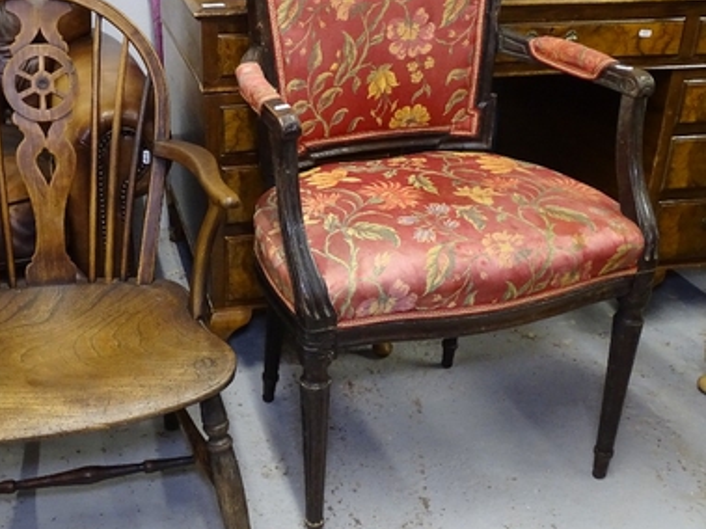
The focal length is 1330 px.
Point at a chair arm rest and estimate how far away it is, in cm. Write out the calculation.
Position in the image: (287, 192)
Edge pixels: (250, 54), (319, 328)
Apparent size = √((319 - 250)² + (328 - 54)²) = 283 px
Actual size ≈ 39.3 cm
Distance = focal length × actual size / apparent size = 1330 × 39.3 / 283 = 184.7 cm
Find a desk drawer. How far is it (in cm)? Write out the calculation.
Position in the image: (615, 36)
Edge pixels: (503, 25), (682, 38)
Apparent size = √((682 - 503)² + (38 - 25)²) = 179 px
Actual size ≈ 30.7 cm
Distance = focal length × actual size / apparent size = 1330 × 30.7 / 179 = 228.1 cm
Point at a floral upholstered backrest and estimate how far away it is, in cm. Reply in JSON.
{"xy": [379, 23], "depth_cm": 206.4}
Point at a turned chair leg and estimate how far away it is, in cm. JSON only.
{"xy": [315, 440], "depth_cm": 191.9}
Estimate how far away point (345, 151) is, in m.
2.138
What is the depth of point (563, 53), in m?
2.049
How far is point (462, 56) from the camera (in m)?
2.124
